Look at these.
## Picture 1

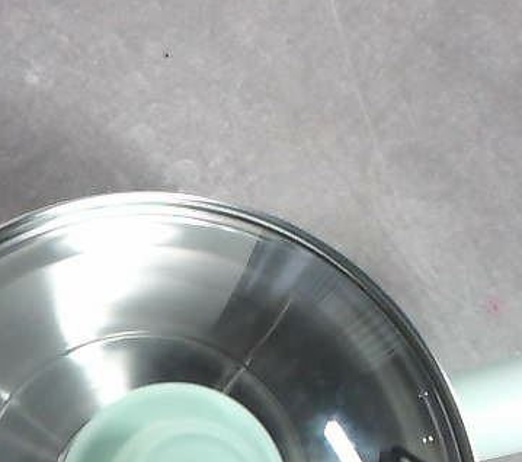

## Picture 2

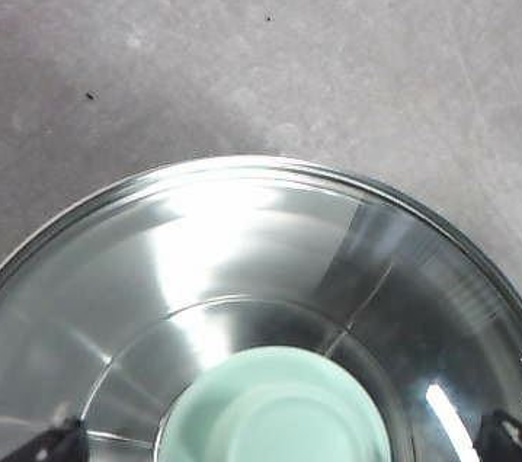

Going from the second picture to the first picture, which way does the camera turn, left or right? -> Right.
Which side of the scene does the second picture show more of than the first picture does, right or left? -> Left.
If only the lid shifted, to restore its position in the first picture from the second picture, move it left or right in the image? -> Left.
